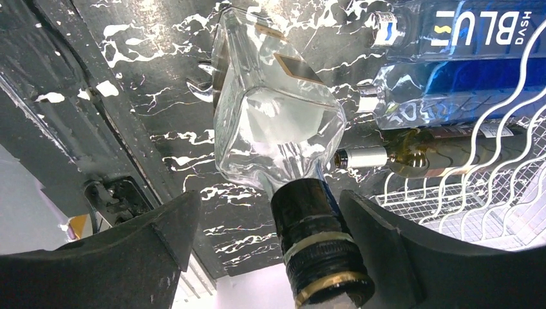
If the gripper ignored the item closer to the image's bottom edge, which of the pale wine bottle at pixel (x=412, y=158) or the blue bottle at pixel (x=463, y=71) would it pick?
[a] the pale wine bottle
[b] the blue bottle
[b]
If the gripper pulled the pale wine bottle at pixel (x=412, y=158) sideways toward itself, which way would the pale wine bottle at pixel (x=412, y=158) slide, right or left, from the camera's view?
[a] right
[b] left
[b]
